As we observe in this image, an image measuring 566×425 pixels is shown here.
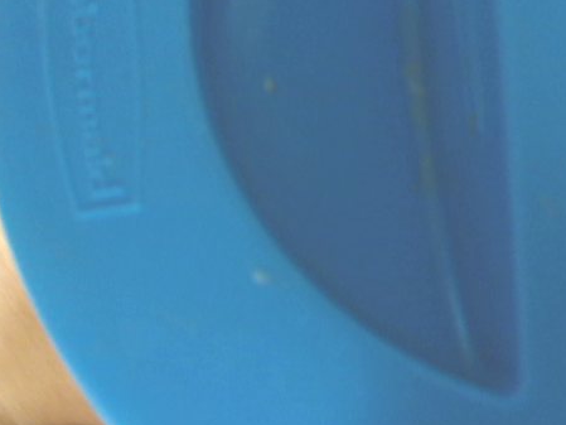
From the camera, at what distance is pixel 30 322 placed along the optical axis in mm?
460

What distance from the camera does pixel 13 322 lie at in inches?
18.00

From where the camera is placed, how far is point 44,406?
1.602 ft

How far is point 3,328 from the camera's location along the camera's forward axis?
1.499 ft
